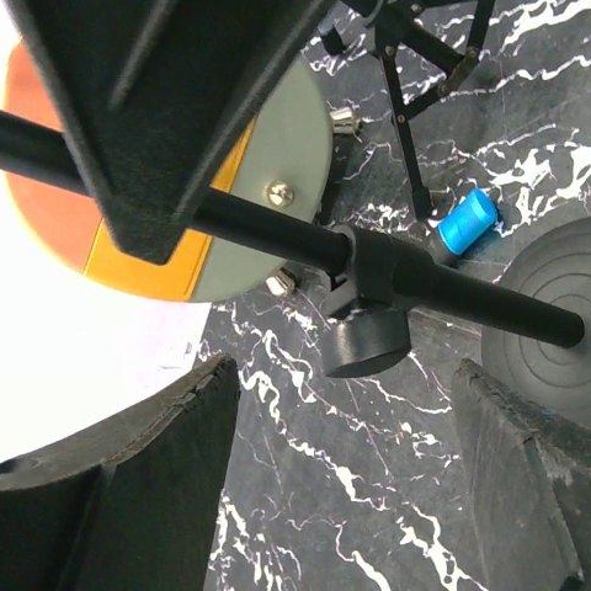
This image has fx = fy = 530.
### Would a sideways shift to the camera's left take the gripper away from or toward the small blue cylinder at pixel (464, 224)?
away from

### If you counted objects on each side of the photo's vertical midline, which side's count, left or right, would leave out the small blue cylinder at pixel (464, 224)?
left

